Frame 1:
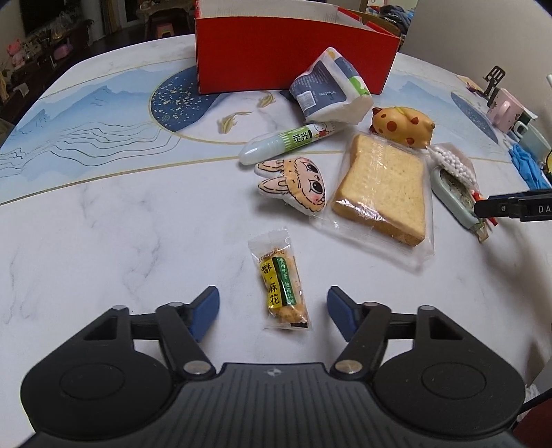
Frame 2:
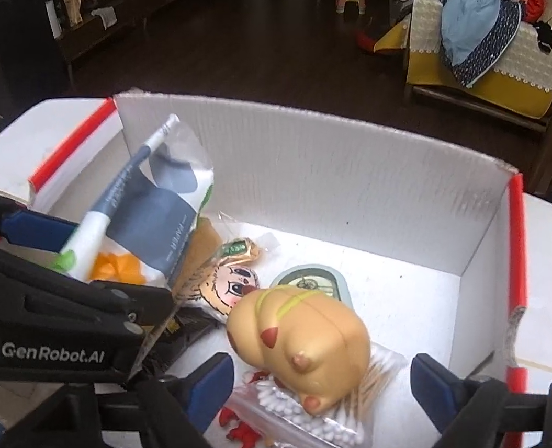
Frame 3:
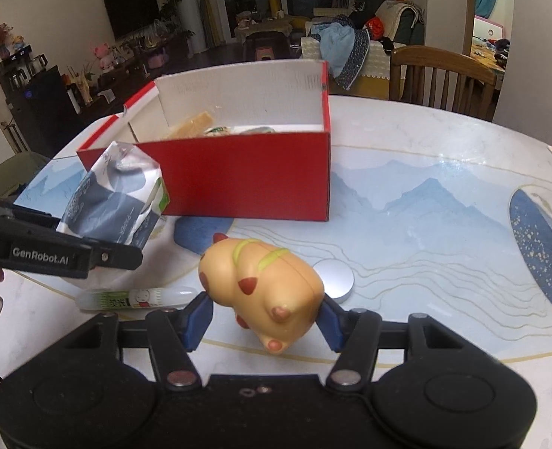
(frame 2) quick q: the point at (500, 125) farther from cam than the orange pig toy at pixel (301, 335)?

yes

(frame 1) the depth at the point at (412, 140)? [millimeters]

The camera is separated from the point at (412, 140) by 258 mm.

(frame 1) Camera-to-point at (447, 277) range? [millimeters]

The range from the camera to the point at (447, 277) is 190 mm.

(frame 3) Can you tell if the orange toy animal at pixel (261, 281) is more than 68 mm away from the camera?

yes

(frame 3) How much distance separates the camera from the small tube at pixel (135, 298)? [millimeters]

In camera coordinates, the small tube at pixel (135, 298) has a depth of 229 mm.

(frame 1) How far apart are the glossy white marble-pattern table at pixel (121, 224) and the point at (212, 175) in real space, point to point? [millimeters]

The vector from the glossy white marble-pattern table at pixel (121, 224) to the point at (212, 175) has a length of 92 mm.

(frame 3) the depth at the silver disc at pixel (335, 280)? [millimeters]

The depth at the silver disc at pixel (335, 280) is 229 mm.

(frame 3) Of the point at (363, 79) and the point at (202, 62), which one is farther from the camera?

Checking the point at (202, 62) against the point at (363, 79), the farther from the camera turns out to be the point at (202, 62).

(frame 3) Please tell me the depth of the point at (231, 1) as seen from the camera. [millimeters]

The range from the camera to the point at (231, 1) is 3471 mm.

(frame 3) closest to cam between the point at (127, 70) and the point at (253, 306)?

Between the point at (253, 306) and the point at (127, 70), the nearer to the camera turns out to be the point at (253, 306).

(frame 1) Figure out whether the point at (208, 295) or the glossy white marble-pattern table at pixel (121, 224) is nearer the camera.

Of the glossy white marble-pattern table at pixel (121, 224) and the point at (208, 295), the shallower in depth is the point at (208, 295).

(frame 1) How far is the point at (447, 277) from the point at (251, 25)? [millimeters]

The real-world distance between the point at (447, 277) and the point at (251, 25) is approximately 331 mm.

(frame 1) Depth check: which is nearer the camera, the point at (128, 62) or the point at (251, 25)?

The nearer to the camera, of the point at (128, 62) and the point at (251, 25), is the point at (251, 25).

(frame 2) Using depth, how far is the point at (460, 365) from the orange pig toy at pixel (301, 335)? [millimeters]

As the crow flies, the point at (460, 365) to the orange pig toy at pixel (301, 335) is 125 mm.

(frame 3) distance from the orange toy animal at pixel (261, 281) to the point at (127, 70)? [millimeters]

From the orange toy animal at pixel (261, 281) to the point at (127, 70) it is 3437 mm.

